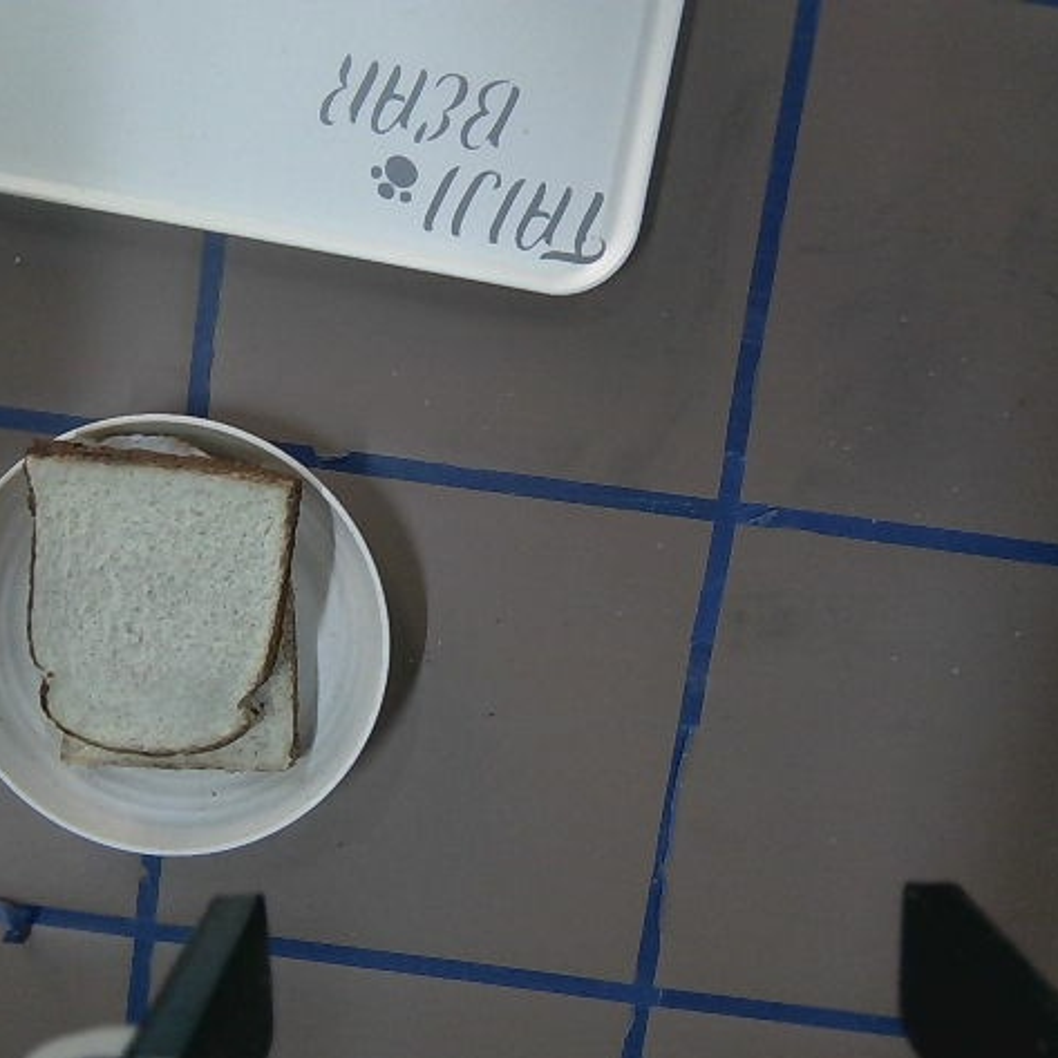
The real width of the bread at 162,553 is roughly 10.5 centimetres.
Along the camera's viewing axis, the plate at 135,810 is 48.6 centimetres out.
